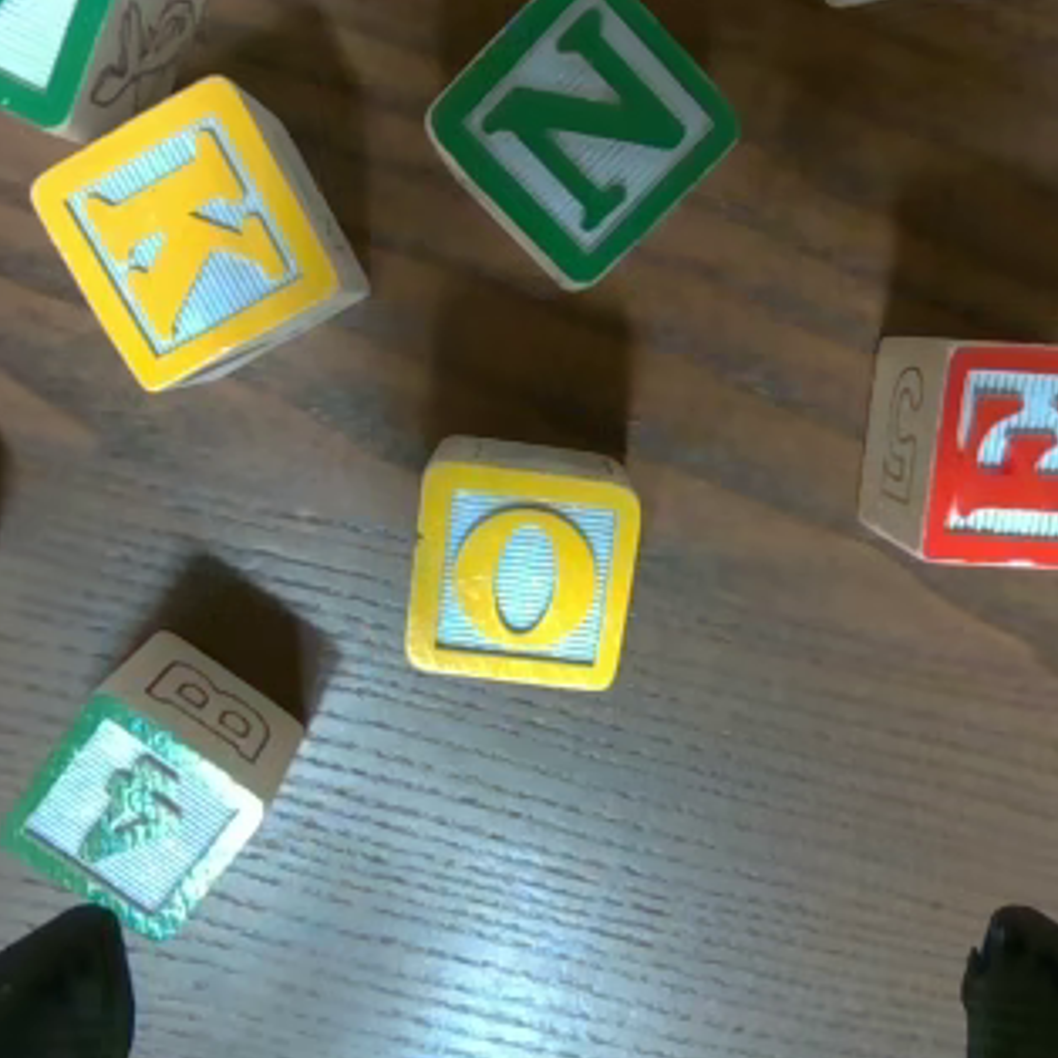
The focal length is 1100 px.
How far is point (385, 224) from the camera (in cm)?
16.8
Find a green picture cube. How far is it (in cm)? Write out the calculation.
Location: (581, 122)
Edges: (496, 40), (668, 211)
Apparent size = sqrt((668 - 496)^2 + (211 - 40)^2) = 243 px
Actual size ≈ 3.0 cm
Depth = focal length * actual size / apparent size = 1100 * 3.0 / 243 = 13.6 cm
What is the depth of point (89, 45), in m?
0.133
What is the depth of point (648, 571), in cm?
18.2
